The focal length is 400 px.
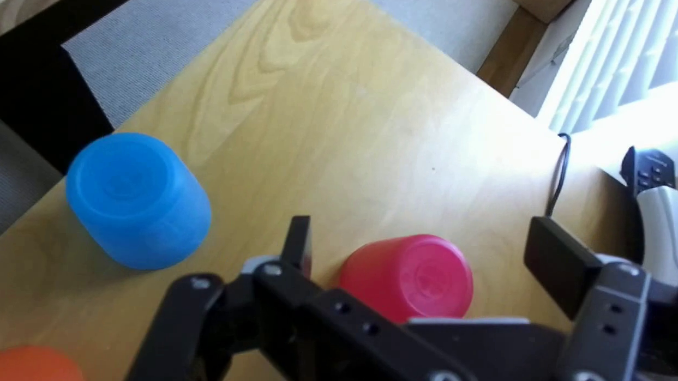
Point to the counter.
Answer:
(339, 129)

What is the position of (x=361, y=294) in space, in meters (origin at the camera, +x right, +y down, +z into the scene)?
(0.015, 0.068, 0.259)

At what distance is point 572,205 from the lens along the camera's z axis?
1.250ft

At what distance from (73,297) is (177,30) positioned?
3.718 feet

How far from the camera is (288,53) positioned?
355 mm

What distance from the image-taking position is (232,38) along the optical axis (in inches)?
13.60

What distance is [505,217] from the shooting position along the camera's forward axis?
0.36 meters

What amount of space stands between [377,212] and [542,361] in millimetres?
247

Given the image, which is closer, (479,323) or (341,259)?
(479,323)

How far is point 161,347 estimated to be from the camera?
0.279ft

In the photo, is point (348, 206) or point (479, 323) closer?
point (479, 323)

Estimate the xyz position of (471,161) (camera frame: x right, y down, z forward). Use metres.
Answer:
(0.121, -0.027, 0.367)

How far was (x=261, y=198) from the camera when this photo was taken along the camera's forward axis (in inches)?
12.19

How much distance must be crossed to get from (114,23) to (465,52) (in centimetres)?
114.2

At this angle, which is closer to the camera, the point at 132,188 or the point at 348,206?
the point at 132,188

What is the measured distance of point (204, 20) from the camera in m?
1.24

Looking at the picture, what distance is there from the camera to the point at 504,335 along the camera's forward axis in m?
0.09

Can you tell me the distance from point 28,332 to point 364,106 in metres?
0.29
